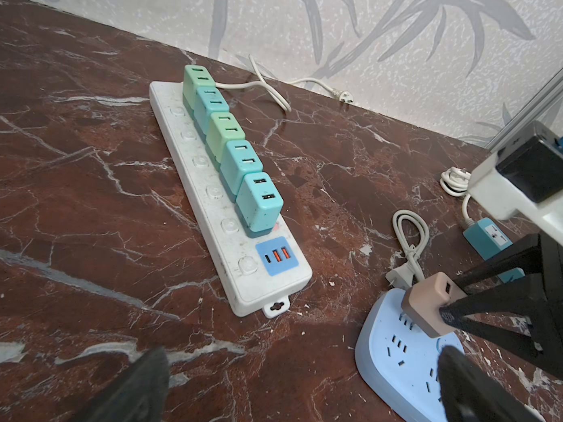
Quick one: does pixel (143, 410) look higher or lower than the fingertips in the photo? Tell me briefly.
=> In the photo, pixel (143, 410) appears lower than the fingertips.
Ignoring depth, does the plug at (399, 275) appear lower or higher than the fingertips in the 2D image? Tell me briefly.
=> The plug at (399, 275) is higher in the 2D image.
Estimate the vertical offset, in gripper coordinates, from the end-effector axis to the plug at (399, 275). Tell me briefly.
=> The gripper should go 0.13 meters down.
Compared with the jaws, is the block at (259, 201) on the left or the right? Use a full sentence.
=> Relative to the gripper, the block at (259, 201) is on the left.
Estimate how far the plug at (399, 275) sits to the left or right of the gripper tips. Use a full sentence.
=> The sideways correction needed to align the end effector with the plug at (399, 275) is 0.12 meters right.
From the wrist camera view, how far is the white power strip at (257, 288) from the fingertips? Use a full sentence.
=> The gap from the gripper tips to the white power strip at (257, 288) is around 0.15 meters.
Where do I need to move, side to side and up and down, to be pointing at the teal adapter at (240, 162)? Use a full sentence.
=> The sideways and vertical offset from the gripper's axis to the teal adapter at (240, 162) is 0.05 meters left and 0.01 meters up.
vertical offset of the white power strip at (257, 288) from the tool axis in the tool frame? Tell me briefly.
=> It's 0.08 meters down in the gripper's frame.
